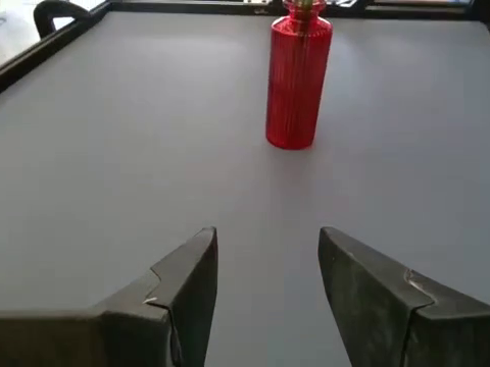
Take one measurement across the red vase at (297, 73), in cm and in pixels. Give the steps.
Physical size ~ 4.8 cm
Opposite edges: (270, 72), (324, 75)
Size in the image = sqrt((324 - 270)**2 + (75 - 72)**2) = 54 px
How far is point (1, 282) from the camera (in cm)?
22.9
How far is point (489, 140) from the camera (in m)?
0.347
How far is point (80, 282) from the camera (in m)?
0.230
